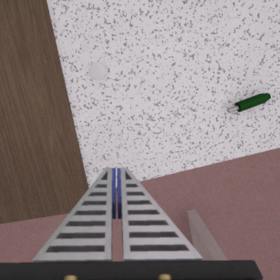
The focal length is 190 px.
Operator: How far are the gripper fingertips from the plug at <250, 102> (metres)?
Robot: approximately 0.176 m
